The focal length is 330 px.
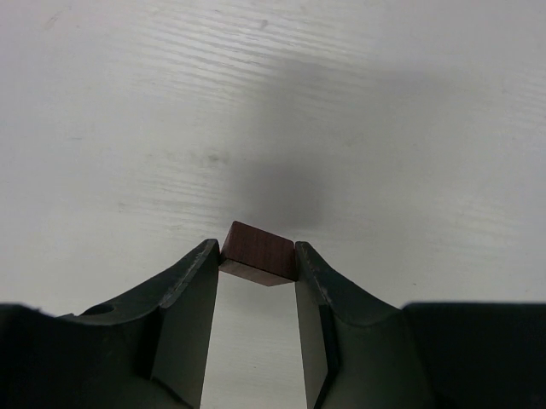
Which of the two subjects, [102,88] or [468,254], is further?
[468,254]

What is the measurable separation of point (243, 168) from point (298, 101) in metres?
0.044

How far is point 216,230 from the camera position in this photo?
7.48 inches

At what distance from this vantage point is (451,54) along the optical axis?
0.157 metres

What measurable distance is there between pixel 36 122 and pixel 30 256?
82mm

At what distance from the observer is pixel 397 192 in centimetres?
18.1

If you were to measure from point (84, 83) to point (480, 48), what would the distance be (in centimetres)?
19.4

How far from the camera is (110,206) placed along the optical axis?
0.612 ft

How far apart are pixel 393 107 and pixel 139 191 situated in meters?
0.141

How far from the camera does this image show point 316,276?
0.326 feet

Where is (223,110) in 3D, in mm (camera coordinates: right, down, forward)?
(-23, -50, 168)

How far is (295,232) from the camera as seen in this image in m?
0.190

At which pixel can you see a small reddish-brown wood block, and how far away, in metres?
[258, 252], 0.140 metres

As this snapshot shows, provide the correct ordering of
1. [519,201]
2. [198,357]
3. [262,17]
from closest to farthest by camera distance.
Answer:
[198,357] → [262,17] → [519,201]

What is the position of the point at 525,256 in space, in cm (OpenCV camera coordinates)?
(14.9, 2.7, 19.2)

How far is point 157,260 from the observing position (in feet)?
0.647

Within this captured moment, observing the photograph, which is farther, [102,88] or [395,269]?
[395,269]

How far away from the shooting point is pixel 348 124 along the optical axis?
0.555 ft
